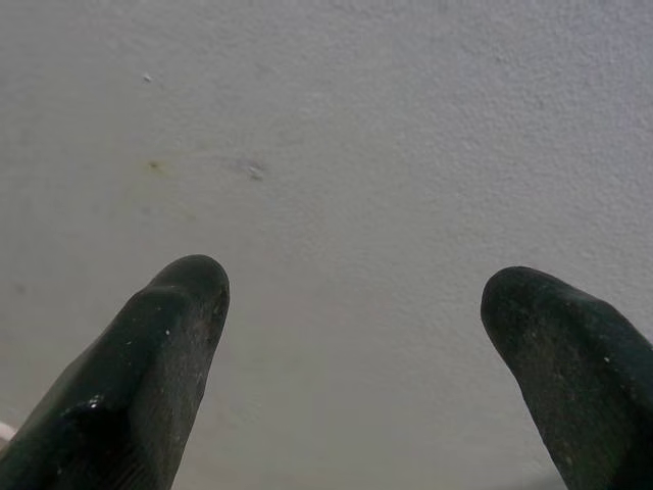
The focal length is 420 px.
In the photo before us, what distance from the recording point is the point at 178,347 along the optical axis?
0.07 m

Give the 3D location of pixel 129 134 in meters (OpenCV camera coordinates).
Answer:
(-0.133, -0.073, 0.272)

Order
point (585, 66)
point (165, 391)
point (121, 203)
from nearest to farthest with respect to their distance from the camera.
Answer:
point (165, 391) → point (585, 66) → point (121, 203)

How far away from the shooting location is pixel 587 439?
6.7 cm

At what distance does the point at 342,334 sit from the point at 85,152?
22.8 centimetres

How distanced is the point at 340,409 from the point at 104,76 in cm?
31.0

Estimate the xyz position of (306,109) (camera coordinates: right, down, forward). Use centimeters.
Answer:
(-1.3, -7.6, 23.2)

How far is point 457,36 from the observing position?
0.19 metres

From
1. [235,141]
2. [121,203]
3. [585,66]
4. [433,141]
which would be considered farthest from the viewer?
[121,203]

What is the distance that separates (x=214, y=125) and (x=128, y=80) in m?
0.06

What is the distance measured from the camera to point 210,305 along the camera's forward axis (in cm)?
8.8

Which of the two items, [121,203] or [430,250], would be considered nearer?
[430,250]

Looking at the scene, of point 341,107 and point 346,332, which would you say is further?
point 346,332

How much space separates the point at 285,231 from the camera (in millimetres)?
279

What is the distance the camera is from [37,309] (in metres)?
0.42

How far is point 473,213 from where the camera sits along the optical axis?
0.776ft

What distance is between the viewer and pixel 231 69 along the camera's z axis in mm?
231

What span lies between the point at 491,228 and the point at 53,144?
304mm

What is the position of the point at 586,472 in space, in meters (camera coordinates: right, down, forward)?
(0.042, 0.038, 0.067)

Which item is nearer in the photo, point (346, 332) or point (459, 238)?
point (459, 238)

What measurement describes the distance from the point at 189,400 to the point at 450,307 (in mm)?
224

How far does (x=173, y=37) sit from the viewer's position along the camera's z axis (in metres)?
0.23

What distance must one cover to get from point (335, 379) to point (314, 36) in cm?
25.6
